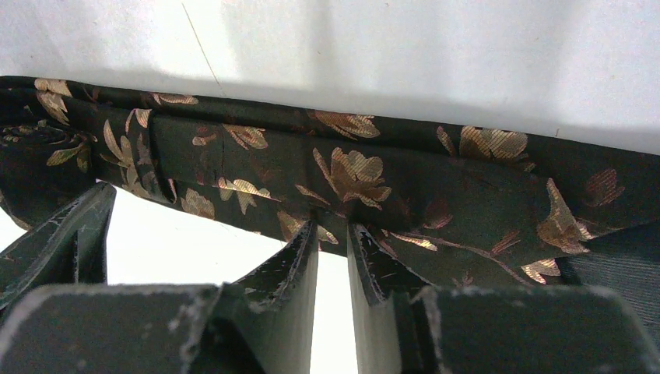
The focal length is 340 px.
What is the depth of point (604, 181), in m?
0.098
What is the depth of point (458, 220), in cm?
11.7
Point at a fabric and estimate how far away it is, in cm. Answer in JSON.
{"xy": [482, 202], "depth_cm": 11.1}
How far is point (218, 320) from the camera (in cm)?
3.4
